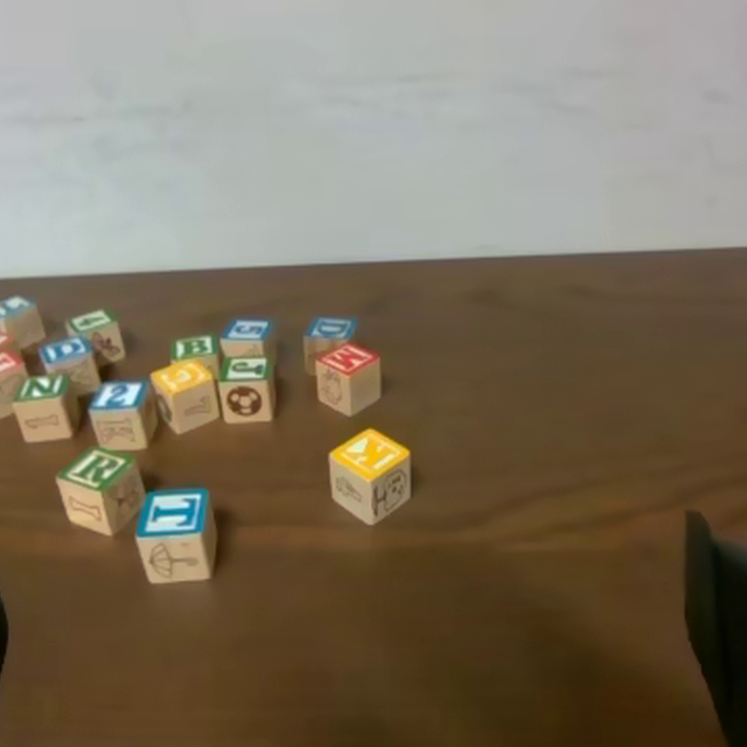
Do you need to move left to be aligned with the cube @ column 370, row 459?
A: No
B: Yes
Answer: A
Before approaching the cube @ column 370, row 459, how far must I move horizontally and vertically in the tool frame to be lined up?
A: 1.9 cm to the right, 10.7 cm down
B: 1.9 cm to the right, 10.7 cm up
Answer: A
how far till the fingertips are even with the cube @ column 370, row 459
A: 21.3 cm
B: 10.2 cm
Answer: A
